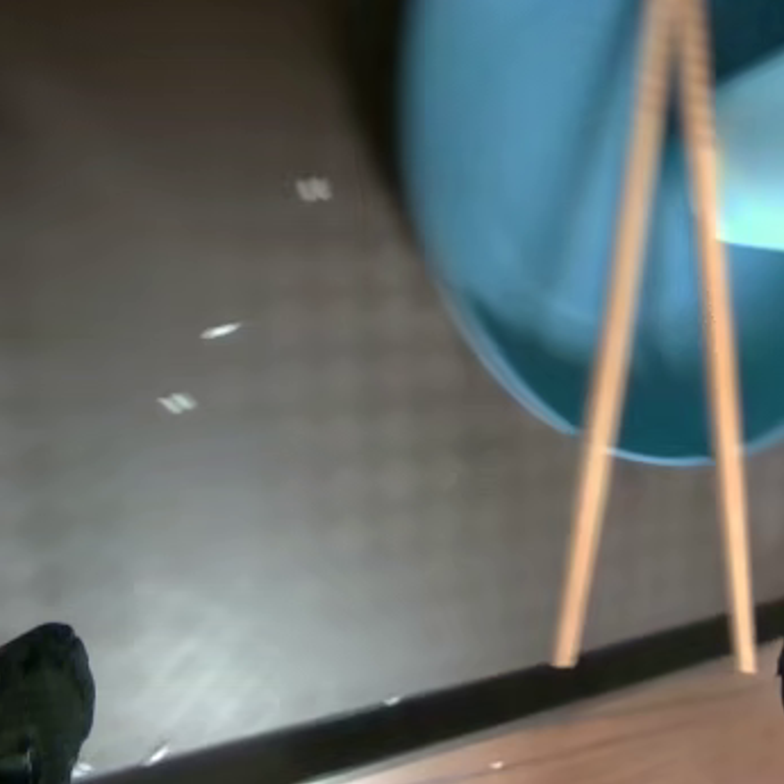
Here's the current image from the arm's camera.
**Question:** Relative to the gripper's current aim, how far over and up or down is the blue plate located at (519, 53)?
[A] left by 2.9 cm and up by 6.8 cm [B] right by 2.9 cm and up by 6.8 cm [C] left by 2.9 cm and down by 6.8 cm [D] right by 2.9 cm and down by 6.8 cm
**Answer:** [B] right by 2.9 cm and up by 6.8 cm

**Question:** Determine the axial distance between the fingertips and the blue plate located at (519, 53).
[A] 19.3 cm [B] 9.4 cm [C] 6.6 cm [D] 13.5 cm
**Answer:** [A] 19.3 cm

